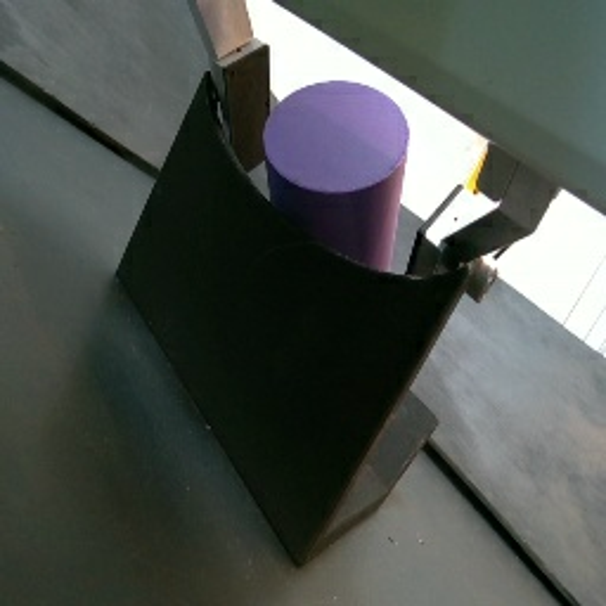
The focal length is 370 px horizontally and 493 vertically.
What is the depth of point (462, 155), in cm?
54.6
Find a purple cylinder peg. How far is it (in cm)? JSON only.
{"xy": [334, 152], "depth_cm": 12.0}
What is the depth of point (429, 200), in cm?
55.2
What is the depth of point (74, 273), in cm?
13.6
